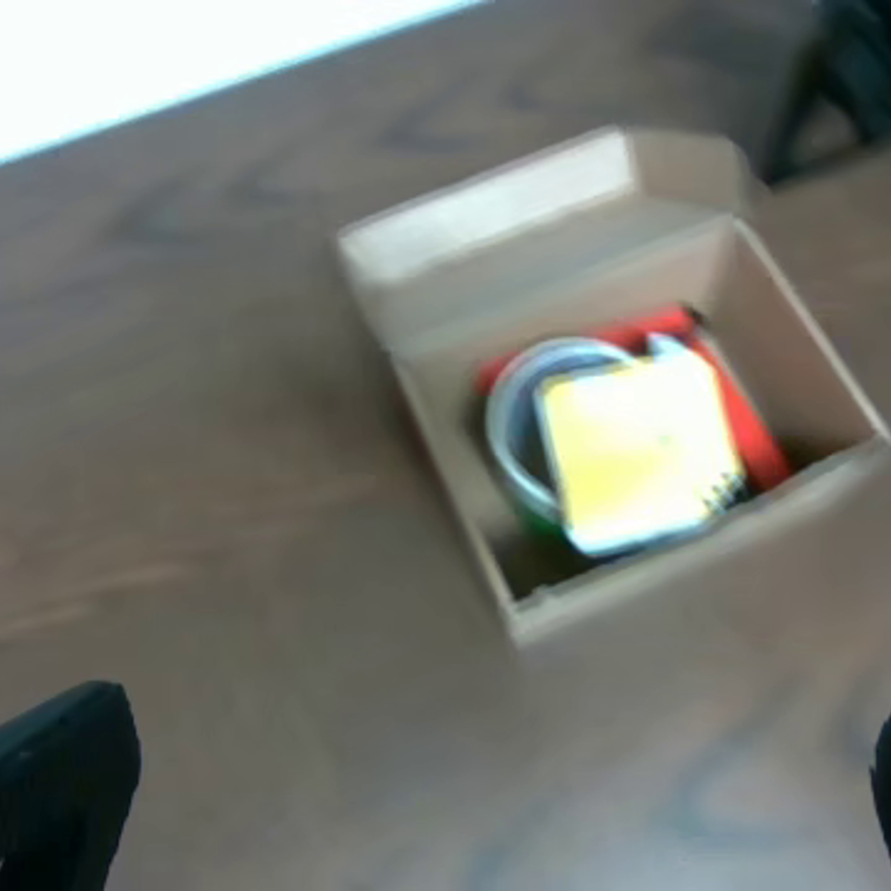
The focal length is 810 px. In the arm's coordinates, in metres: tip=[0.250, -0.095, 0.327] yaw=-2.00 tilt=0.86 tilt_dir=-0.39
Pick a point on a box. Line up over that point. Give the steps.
Box: pixel (597, 233)
Spot straight below the gripper: (524, 777)
Error right in the picture ≈ 0.043 m
Error up in the picture ≈ 0.280 m
Picture right, in the arm's axes = (cos(yaw), sin(yaw)) = (cos(-2.00), sin(-2.00)) = (-0.416, -0.909)
Picture up, in the arm's axes = (-sin(yaw), cos(yaw)) = (0.909, -0.416)
Move = error right · picture right + error up · picture up = 0.043 · (-0.416, -0.909) + 0.280 · (0.909, -0.416) = (0.237, -0.156) m
Target = tip + move = (0.250, -0.095) + (0.237, -0.156) = (0.487, -0.251) m
Distance to move = √(0.237² + (-0.156)²) = 0.284 m
Lined up before moving (within 0.02 m)? 0.284 ≥ 0.02, so no
